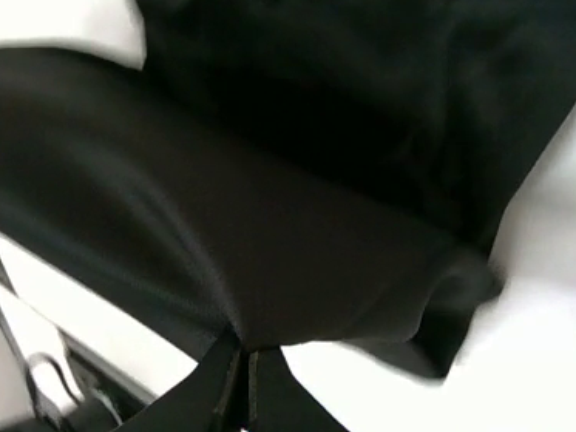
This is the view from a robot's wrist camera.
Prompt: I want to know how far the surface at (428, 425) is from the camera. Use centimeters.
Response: About 32.5 centimeters

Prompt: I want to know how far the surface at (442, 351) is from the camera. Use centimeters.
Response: About 27.9 centimeters

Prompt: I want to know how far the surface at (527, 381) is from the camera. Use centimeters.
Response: About 26.4 centimeters

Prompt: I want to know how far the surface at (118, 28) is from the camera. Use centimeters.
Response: About 36.0 centimeters

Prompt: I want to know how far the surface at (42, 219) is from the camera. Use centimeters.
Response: About 17.6 centimeters

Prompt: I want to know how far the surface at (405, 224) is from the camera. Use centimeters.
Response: About 22.4 centimeters

